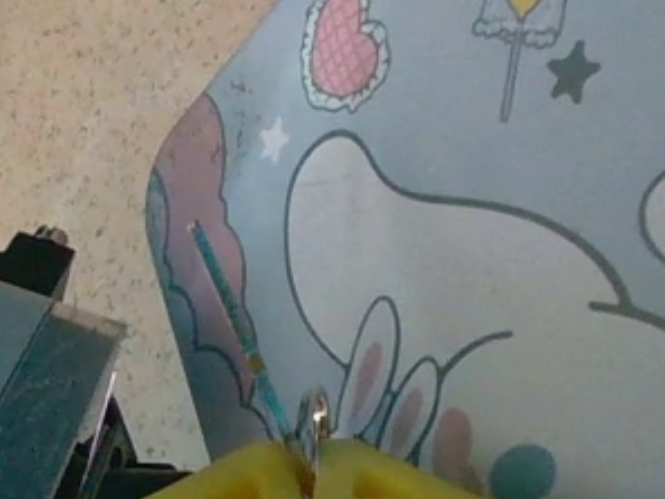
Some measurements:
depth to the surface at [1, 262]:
108 mm.
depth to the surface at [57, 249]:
112 mm.
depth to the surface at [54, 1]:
343 mm.
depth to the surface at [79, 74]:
320 mm.
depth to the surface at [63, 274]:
110 mm.
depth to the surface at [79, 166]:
313 mm.
